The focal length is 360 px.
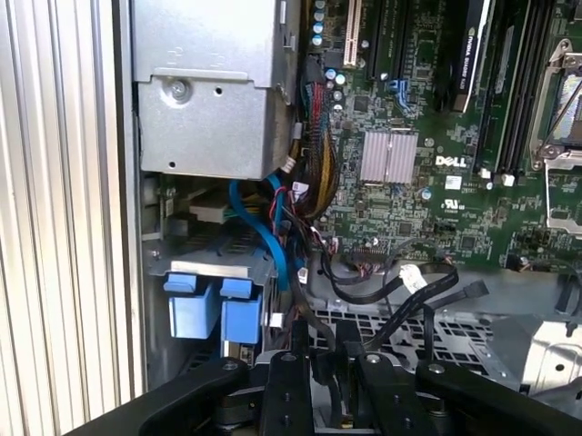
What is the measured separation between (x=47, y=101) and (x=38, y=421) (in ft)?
1.249

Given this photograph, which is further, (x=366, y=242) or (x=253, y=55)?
(x=366, y=242)

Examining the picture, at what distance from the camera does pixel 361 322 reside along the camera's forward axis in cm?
33.6

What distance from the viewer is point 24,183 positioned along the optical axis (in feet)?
1.197

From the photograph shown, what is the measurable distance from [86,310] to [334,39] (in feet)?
1.227

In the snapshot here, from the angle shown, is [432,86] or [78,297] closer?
[432,86]

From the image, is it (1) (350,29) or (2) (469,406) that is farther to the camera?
(1) (350,29)

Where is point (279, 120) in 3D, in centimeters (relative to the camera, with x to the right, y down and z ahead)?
(-0.7, -5.9, 20.6)

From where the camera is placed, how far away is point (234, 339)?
209mm

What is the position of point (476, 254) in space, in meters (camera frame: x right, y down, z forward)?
(0.169, 0.030, 0.326)

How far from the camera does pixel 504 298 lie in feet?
1.125

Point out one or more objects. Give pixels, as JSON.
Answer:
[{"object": "blue cable", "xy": [266, 232]}]

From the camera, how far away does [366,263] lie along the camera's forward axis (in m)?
0.329

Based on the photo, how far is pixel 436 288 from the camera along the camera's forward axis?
0.199 metres

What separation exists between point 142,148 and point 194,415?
0.130 m

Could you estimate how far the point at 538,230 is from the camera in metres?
0.315

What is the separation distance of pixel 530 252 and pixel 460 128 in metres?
0.131

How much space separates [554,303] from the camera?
34.4cm
